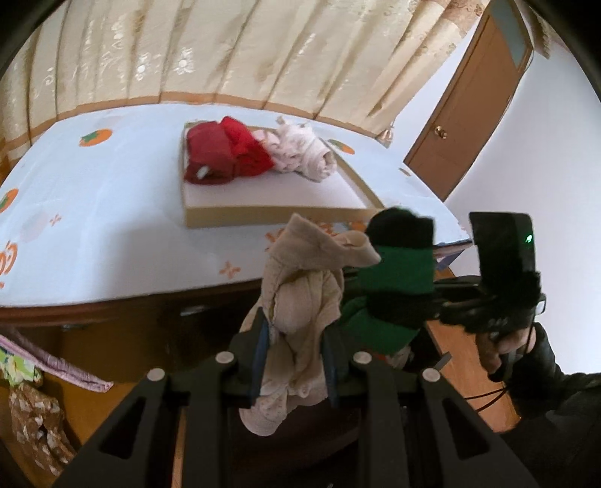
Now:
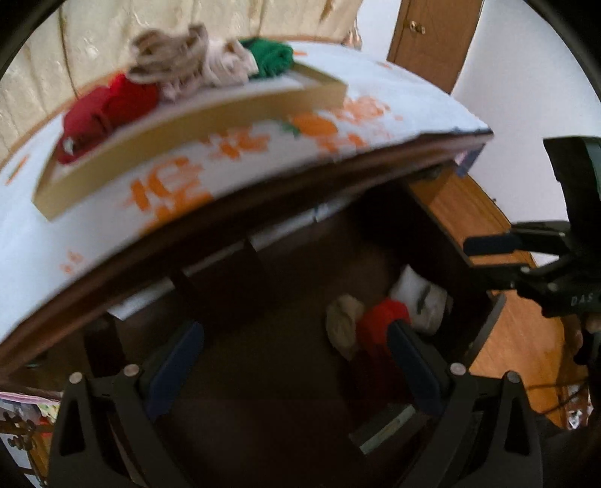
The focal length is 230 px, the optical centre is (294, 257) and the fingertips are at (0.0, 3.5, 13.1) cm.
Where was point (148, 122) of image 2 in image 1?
[266, 188]
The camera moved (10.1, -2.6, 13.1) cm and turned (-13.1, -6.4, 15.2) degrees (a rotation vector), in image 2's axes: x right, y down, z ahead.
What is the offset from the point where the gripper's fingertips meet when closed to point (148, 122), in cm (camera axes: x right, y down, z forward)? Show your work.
In image 1: (266, 188)
Lens distortion: too large to triangulate
Estimated depth ≈ 17.1 cm
Right of the camera ≈ -15.1 cm
Down from the camera ≈ -13.9 cm
From the fingertips = (right, down, depth) - fingertips = (-15.1, -13.9, 17.1) - (0.0, 3.5, 13.1) = (-15.1, -17.4, 4.0) cm
Between the fingers? no
